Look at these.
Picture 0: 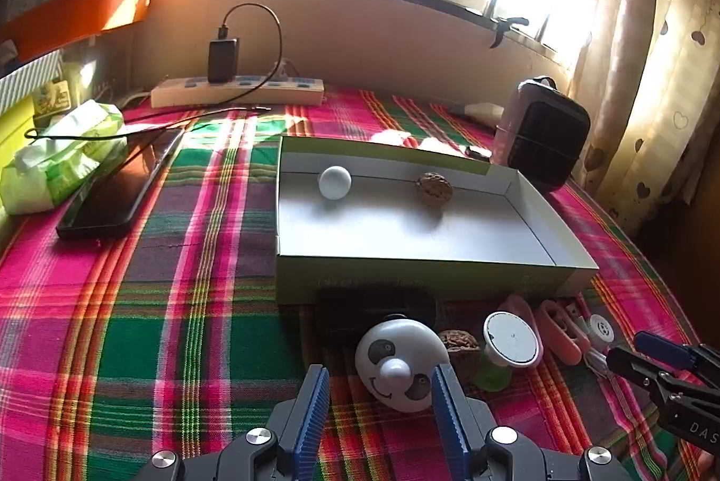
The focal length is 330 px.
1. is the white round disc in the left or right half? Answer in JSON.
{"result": "right"}
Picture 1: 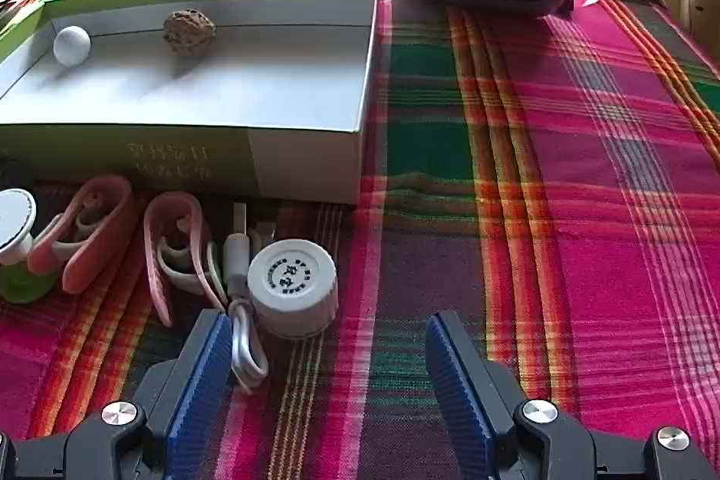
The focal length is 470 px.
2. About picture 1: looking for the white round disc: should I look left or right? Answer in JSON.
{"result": "left"}
